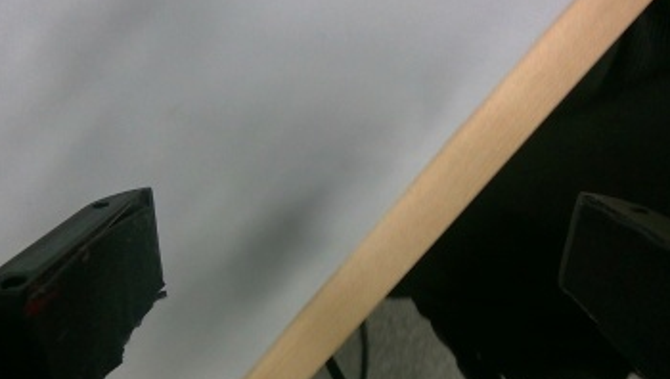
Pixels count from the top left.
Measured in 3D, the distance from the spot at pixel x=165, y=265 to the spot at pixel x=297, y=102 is 80 mm.
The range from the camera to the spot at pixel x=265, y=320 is 170 mm.
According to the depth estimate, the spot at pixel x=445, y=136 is 168 mm from the camera.
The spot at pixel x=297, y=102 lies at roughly 155 mm from the camera.
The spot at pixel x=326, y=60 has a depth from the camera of 154 mm.
